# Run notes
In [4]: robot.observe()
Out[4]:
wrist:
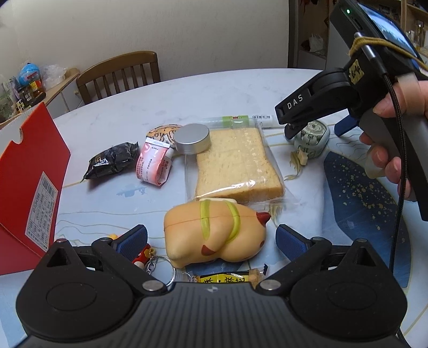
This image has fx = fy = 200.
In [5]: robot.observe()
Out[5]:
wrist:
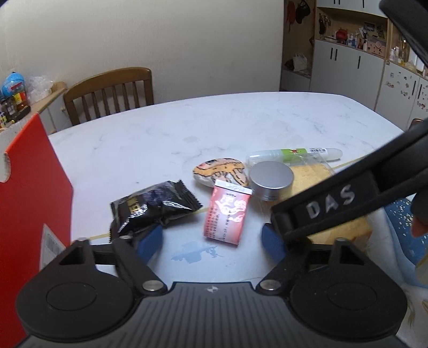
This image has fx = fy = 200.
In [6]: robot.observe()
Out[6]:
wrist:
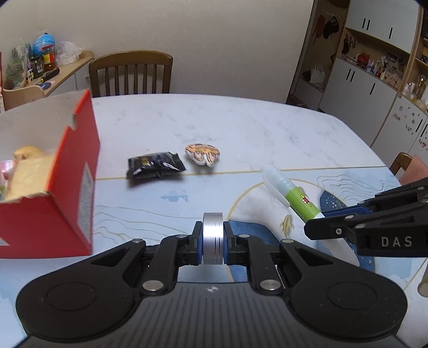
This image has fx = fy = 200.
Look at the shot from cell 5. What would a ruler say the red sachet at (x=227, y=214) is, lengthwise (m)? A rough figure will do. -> 0.05 metres.
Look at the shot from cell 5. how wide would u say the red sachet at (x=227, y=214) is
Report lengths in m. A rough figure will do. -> 0.03 metres.
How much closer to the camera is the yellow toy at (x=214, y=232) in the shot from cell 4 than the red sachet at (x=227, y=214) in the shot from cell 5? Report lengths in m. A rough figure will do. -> 0.02 metres.
